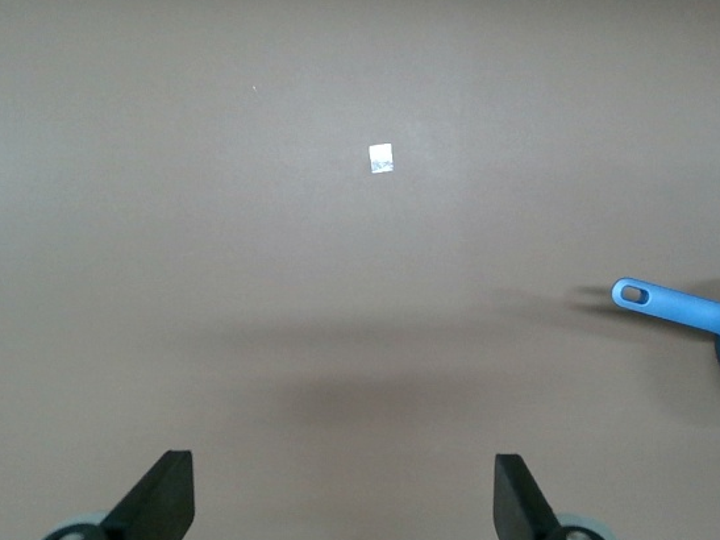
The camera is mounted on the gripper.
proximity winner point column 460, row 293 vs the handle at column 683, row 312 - The handle at column 683, row 312.
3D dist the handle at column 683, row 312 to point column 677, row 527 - 30.4 centimeters.
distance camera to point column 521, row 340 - 58.8 centimeters.
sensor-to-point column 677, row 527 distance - 60.1 centimeters.
